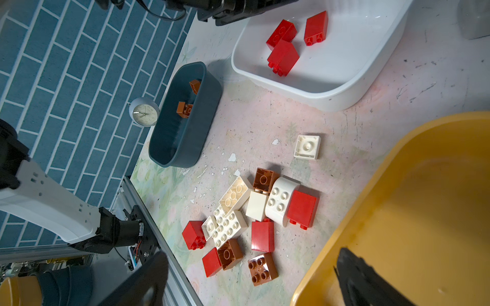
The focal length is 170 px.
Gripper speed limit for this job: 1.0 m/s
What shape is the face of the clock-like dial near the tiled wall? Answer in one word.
Round
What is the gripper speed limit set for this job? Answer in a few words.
1.0 m/s
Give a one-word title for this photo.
Sorting
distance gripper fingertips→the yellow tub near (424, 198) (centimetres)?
19 cm
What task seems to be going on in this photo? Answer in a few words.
Sorting toy bricks by color
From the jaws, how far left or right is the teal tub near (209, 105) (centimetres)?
left 9 cm
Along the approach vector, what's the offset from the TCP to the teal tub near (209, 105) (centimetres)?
35 cm
